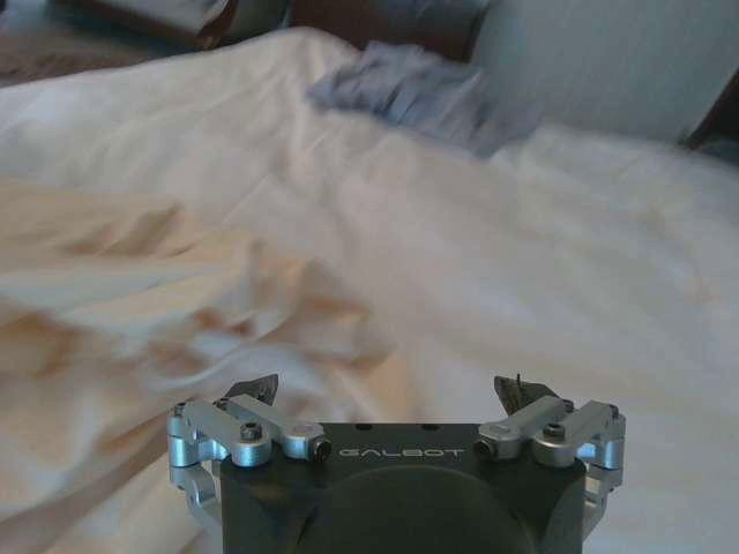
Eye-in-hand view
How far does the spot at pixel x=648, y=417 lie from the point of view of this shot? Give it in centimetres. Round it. Maybe 41 centimetres.
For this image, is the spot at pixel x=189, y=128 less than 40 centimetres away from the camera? Nope.
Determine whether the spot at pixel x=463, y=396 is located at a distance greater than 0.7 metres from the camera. Nope.
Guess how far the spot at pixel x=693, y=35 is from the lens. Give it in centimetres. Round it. 269 centimetres.
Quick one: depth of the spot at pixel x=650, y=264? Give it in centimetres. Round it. It's 66 centimetres away.
